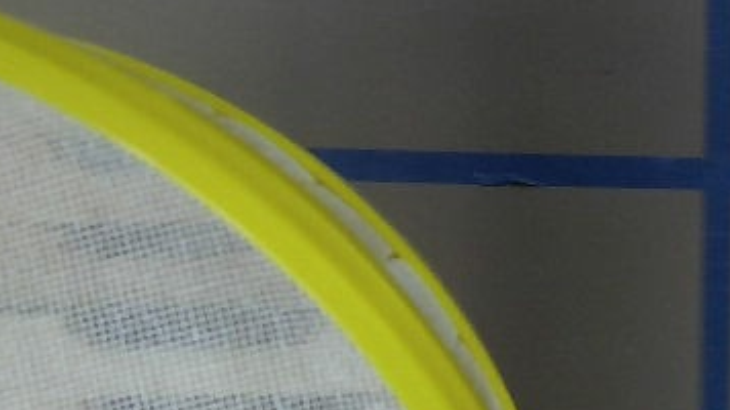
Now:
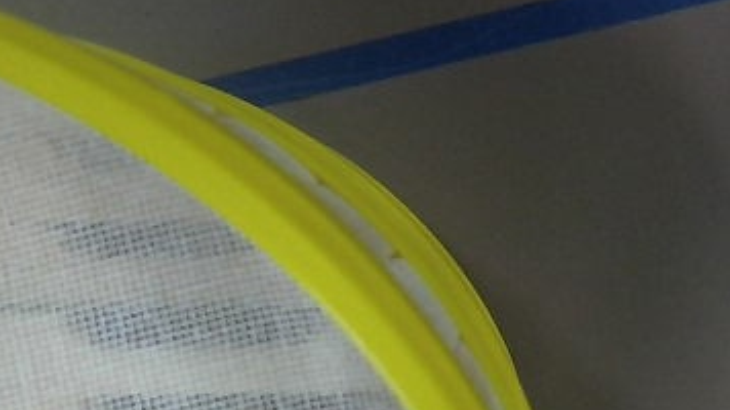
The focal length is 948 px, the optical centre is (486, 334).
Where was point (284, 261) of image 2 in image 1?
moved
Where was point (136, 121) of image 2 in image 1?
moved
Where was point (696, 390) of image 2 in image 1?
out of view
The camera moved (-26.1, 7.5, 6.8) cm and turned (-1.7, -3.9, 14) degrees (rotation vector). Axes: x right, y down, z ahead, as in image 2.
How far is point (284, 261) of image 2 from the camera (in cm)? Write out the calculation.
Same point in image 1: it moved, so can't triangulate
Depth by eye ≈ 11.4 cm
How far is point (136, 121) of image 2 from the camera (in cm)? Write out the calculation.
Same point in image 1: it moved, so can't triangulate
Depth by eye ≈ 11.1 cm
